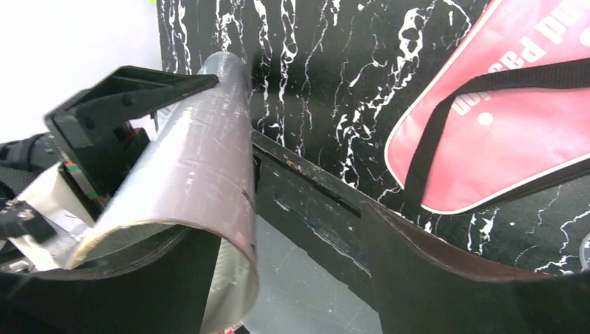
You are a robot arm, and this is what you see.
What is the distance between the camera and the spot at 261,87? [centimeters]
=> approx. 44.5 cm
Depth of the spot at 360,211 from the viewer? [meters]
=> approx. 0.385 m
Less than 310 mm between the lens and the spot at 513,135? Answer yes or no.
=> yes
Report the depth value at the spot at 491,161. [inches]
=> approx. 9.6 in
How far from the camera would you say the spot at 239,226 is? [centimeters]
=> approx. 11.1 cm
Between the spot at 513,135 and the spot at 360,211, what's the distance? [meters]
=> approx. 0.194 m
